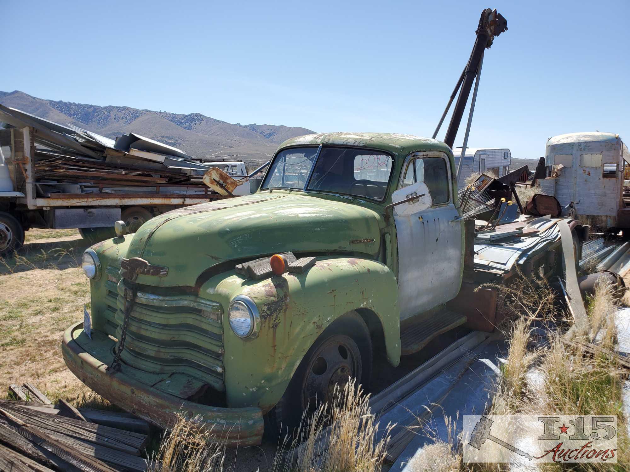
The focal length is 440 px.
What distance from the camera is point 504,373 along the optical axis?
361cm

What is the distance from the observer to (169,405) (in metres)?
2.39

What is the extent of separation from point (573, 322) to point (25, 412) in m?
4.91

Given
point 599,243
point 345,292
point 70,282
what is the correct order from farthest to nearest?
1. point 599,243
2. point 70,282
3. point 345,292

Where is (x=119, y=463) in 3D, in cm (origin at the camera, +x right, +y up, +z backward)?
(-109, -126, -245)

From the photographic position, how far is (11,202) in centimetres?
939

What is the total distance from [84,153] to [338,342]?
9.76m

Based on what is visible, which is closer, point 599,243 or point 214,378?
point 214,378

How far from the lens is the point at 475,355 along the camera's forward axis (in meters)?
4.30

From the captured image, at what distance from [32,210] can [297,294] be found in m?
9.45

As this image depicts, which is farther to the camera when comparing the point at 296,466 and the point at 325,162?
the point at 325,162

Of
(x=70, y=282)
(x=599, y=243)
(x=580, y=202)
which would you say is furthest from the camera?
(x=580, y=202)

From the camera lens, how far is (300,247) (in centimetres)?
313

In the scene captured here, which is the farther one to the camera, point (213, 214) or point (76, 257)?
point (76, 257)

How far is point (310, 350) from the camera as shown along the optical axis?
2770 millimetres

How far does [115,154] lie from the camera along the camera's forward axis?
10.8m

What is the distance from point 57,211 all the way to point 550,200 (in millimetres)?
10827

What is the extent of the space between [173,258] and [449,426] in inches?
78.2

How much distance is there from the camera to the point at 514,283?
5062mm

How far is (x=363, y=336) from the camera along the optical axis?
10.4 ft

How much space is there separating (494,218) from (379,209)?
420 centimetres

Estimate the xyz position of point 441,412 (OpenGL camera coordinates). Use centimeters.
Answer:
(95, -132, -330)

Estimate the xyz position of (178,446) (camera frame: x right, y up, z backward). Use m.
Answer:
(-0.76, -1.16, -2.43)
